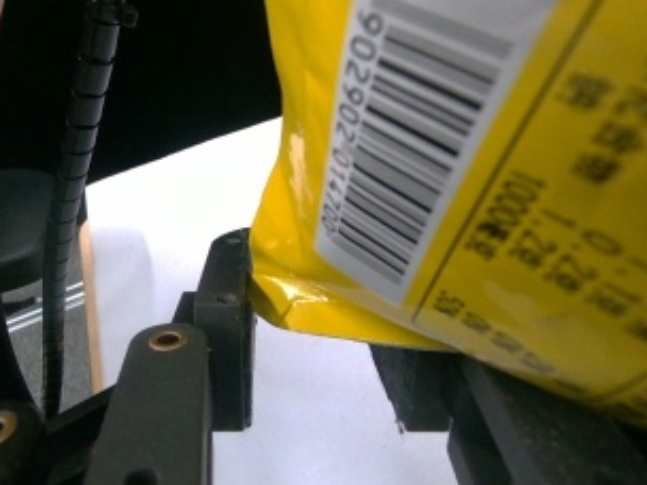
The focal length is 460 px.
camera to point (226, 186) distance pls Answer: 31.3 centimeters.
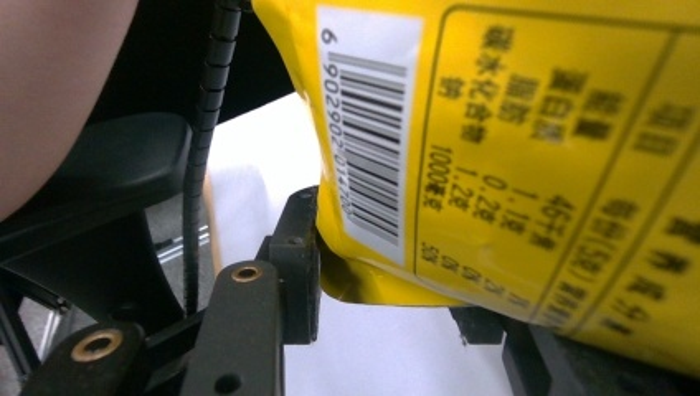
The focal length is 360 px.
camera to point (266, 312) distance pls Answer: 6.3 centimeters.
